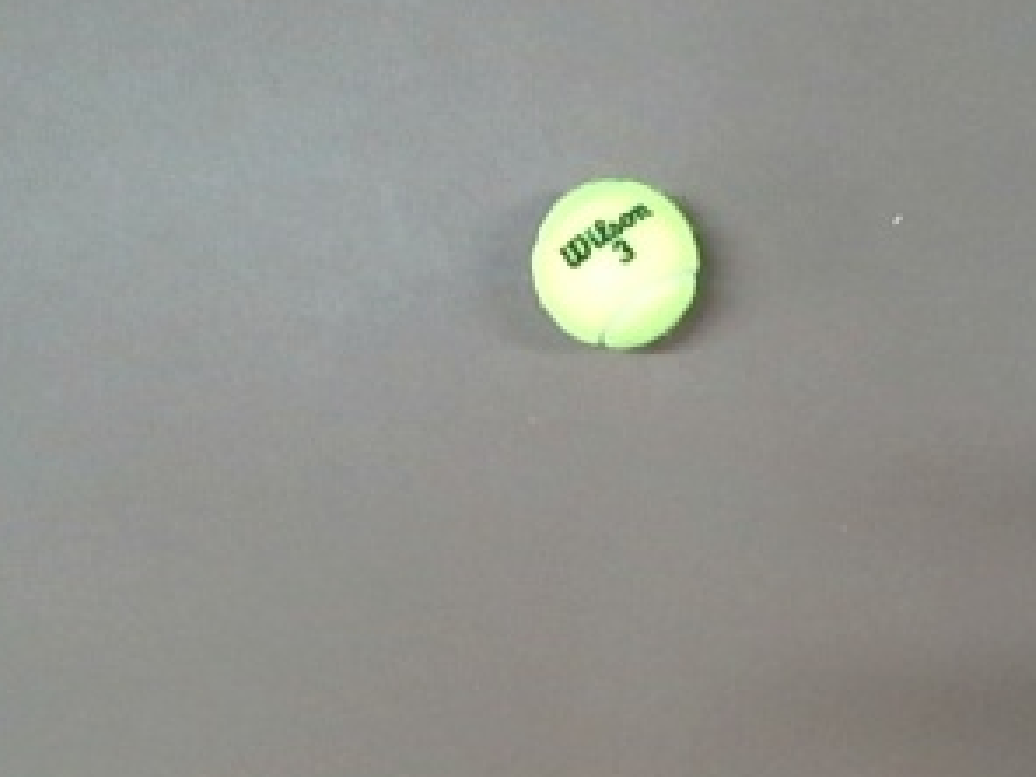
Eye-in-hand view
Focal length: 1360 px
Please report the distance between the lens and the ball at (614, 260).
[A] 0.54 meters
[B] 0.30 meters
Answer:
[A]
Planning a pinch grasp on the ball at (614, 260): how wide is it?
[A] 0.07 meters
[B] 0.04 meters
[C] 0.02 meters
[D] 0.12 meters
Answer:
[A]
